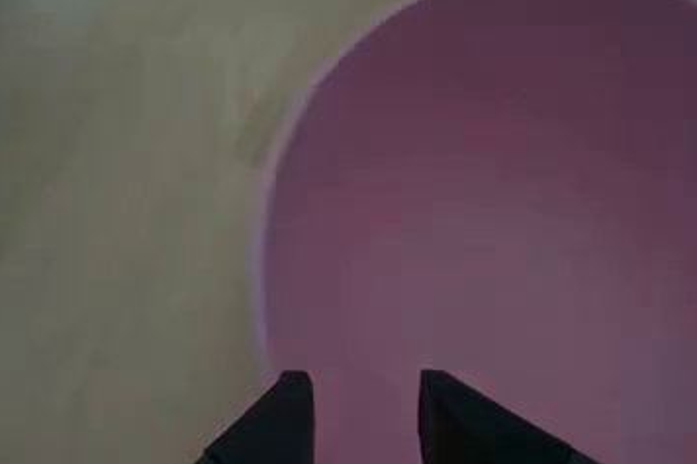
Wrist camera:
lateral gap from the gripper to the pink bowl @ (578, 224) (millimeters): 71 right
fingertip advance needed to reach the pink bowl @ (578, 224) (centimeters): 9.2
